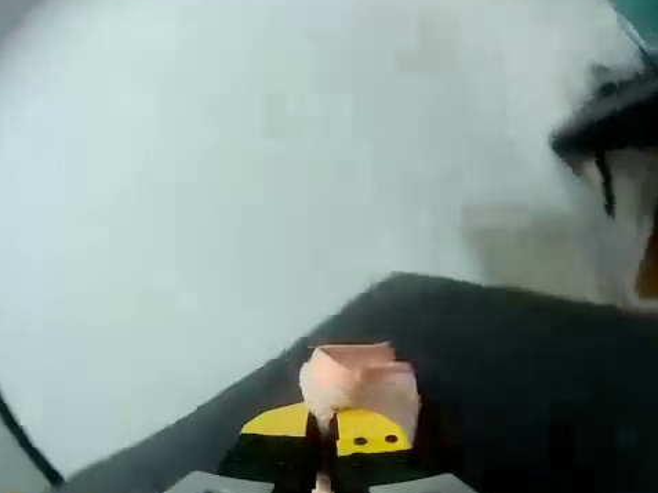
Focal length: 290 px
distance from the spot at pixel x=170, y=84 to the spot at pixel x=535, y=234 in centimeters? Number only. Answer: 98.5
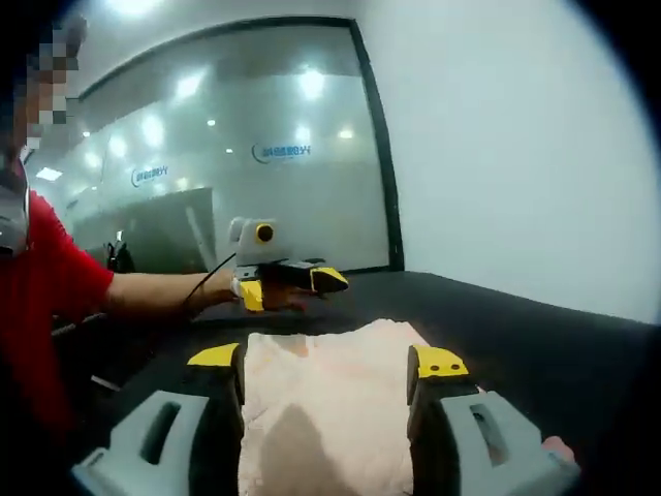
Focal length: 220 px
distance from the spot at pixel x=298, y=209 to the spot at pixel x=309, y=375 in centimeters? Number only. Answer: 70.6
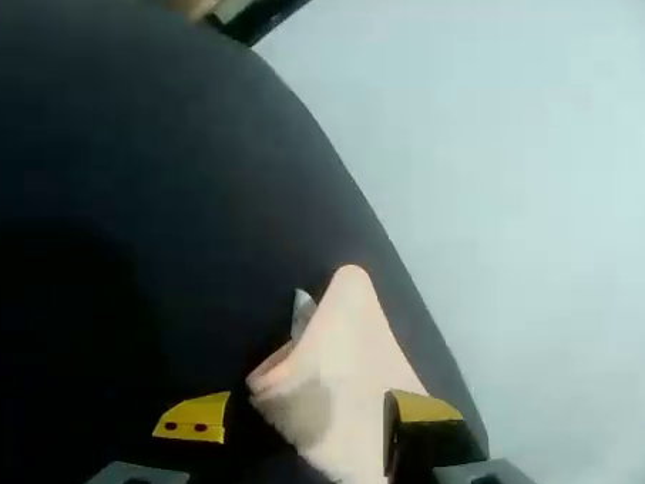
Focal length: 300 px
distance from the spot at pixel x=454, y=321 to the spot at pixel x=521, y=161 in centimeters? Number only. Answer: 37.3
